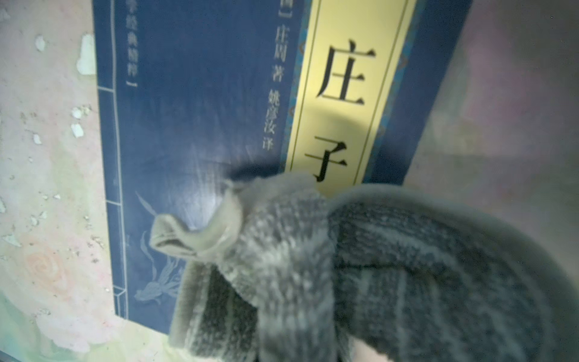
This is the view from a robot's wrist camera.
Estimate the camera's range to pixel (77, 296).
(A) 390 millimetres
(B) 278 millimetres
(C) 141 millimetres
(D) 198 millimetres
(C) 141 millimetres

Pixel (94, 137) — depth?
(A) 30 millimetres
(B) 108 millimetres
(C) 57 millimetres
(B) 108 millimetres

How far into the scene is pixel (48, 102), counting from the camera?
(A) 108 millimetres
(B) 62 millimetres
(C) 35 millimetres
(A) 108 millimetres

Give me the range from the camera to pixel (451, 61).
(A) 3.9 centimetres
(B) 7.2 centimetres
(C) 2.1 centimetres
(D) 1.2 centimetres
(B) 7.2 centimetres

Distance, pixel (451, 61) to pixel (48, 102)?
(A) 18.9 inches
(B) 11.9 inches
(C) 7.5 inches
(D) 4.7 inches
(C) 7.5 inches

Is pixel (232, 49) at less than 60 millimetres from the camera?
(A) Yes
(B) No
(B) No

